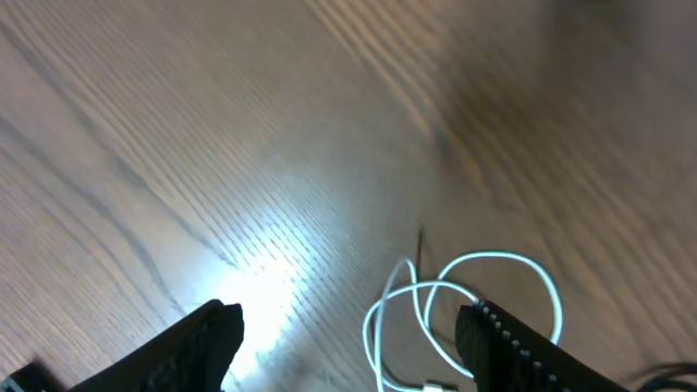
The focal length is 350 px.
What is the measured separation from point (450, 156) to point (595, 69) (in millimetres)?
117

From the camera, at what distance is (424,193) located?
0.27 meters

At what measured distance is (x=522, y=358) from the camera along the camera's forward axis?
2.77 inches

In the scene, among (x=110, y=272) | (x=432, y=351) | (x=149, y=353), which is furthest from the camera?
(x=110, y=272)

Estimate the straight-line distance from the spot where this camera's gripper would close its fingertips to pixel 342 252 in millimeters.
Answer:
182

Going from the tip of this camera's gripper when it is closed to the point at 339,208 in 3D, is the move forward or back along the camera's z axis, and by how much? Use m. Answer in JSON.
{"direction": "forward", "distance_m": 0.179}

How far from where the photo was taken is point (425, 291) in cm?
27.3

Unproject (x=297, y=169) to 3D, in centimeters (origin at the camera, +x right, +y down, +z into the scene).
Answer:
(-4.1, -2.1, 27.5)

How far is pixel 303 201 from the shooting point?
277 mm

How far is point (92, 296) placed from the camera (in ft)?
0.99

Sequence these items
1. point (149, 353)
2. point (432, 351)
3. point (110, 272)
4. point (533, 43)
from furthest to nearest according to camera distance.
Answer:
point (110, 272)
point (432, 351)
point (533, 43)
point (149, 353)

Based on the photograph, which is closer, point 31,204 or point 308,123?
point 308,123

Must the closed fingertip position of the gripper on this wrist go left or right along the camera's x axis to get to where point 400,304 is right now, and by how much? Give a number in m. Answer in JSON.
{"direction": "right", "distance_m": 0.039}

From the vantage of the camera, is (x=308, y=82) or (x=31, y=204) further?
(x=31, y=204)

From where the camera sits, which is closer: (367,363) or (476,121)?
(476,121)

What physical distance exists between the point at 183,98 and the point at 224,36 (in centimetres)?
5.9

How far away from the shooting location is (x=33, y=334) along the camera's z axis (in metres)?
0.31

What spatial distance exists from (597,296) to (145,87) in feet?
1.26

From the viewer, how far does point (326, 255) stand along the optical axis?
279 millimetres

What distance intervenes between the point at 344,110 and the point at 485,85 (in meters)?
0.10

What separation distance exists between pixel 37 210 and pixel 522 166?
39.8 cm

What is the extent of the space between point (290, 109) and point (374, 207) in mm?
99

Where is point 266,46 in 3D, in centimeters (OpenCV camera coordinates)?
(-6.5, -11.5, 26.9)

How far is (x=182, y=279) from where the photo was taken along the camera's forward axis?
0.29m

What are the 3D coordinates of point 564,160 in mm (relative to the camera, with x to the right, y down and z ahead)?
(155, -26, 255)

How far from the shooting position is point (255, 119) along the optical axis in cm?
27.5

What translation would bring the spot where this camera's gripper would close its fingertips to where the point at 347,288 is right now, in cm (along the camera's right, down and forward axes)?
(-0.1, 3.8, 18.4)
